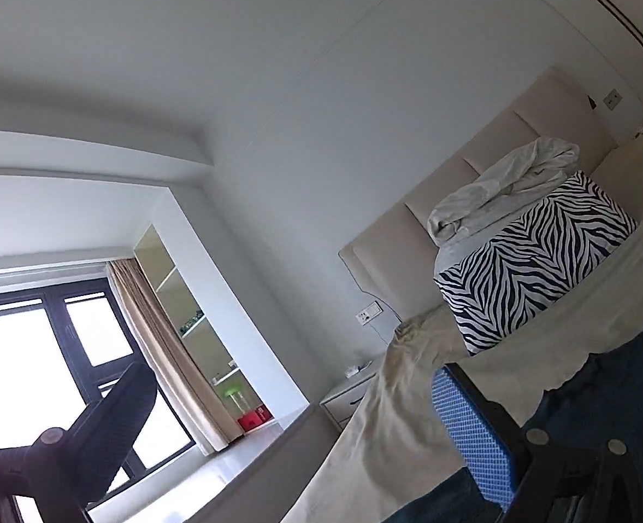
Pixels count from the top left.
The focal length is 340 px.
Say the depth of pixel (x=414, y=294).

approx. 1886 millimetres

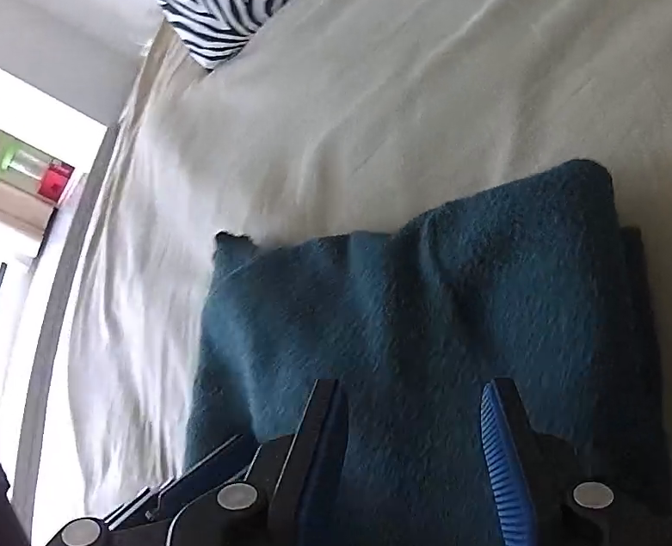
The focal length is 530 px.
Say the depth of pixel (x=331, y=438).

approx. 103 millimetres

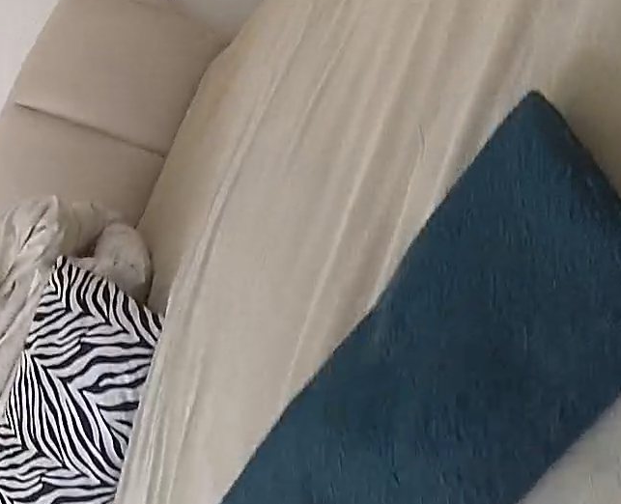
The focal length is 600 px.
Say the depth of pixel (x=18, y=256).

approx. 989 millimetres

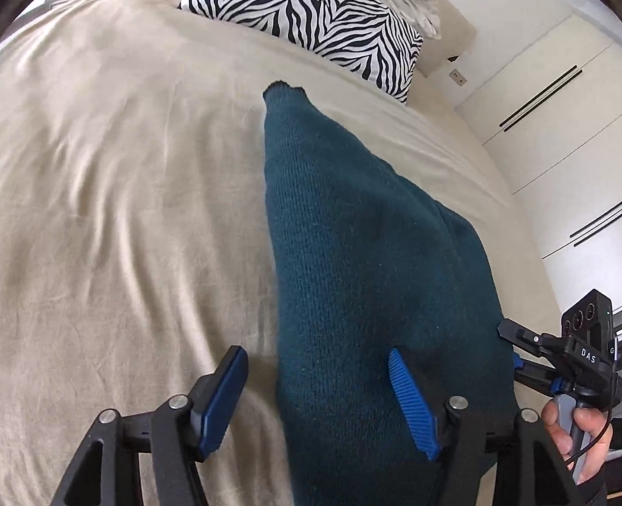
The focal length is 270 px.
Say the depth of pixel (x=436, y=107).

approx. 796 millimetres

